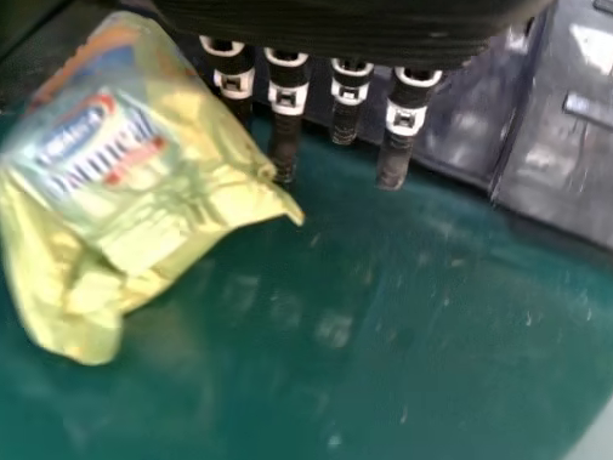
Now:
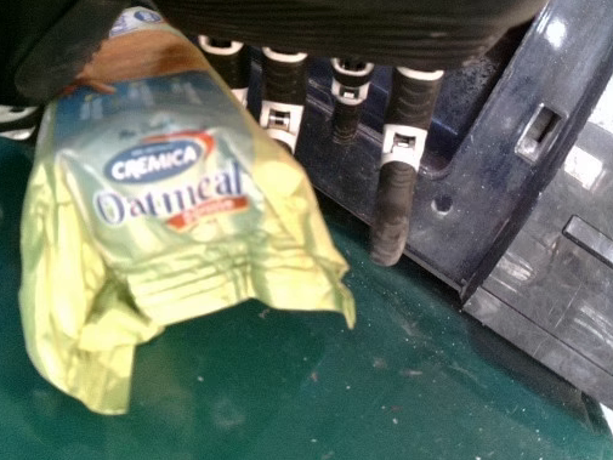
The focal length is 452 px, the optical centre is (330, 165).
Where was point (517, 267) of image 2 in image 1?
[531, 150]
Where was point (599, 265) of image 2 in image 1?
[603, 131]
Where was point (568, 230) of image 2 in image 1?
[567, 105]
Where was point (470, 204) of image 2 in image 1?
[477, 106]
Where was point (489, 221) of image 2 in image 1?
[498, 117]
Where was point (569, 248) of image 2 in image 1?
[573, 122]
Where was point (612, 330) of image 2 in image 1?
out of view
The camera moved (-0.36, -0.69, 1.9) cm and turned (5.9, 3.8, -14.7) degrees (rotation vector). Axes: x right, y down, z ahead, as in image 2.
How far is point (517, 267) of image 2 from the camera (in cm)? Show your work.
In image 1: (531, 150)
Lens distortion: too large to triangulate
Estimated depth ≈ 16.4 cm
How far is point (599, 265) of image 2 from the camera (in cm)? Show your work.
In image 1: (603, 131)
Lens distortion: too large to triangulate
Estimated depth ≈ 15.2 cm
